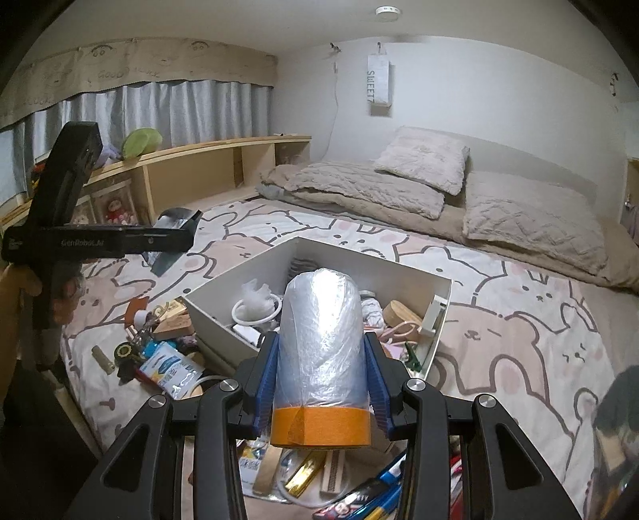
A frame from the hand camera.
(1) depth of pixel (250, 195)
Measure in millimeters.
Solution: approximately 1126 millimeters
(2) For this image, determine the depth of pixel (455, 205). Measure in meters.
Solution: approximately 0.907 meters
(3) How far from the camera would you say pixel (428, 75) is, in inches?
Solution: approximately 33.0 inches
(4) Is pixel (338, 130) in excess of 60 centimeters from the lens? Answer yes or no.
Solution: yes
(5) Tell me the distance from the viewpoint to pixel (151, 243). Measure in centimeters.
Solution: approximately 14.7 centimeters
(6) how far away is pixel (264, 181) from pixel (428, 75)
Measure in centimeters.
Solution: approximately 100.9 centimeters
